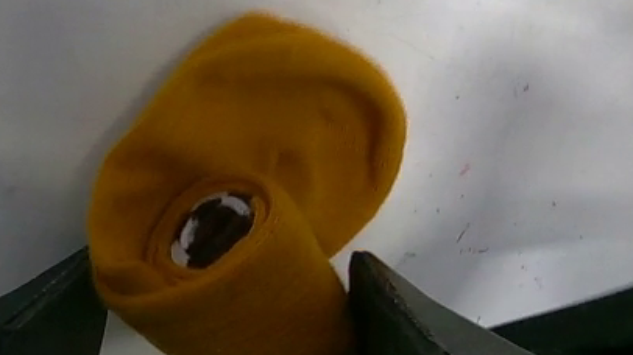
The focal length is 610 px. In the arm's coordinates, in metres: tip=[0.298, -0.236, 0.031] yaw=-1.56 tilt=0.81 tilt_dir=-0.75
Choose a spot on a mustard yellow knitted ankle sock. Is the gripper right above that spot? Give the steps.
Mustard yellow knitted ankle sock: at (276, 122)
Where the gripper would land: (227, 261)
Offset right in the image ≈ 0.020 m
Offset up in the image ≈ 0.031 m
Image right, in the arm's axes = (cos(yaw), sin(yaw)) = (cos(-1.56), sin(-1.56)) = (0.011, -1.000)
Image up, in the arm's axes = (-sin(yaw), cos(yaw)) = (1.000, 0.011)
Move = offset right * image right + offset up * image up = 0.020 * (0.011, -1.000) + 0.031 * (1.000, 0.011) = (0.031, -0.020) m
Target = tip + move = (0.298, -0.236) + (0.031, -0.020) = (0.329, -0.256) m
Distance to move = sqrt(0.031^2 + (-0.020)^2) = 0.037 m
Lined up (within 0.02 m)? 0.037 >= 0.02, so no
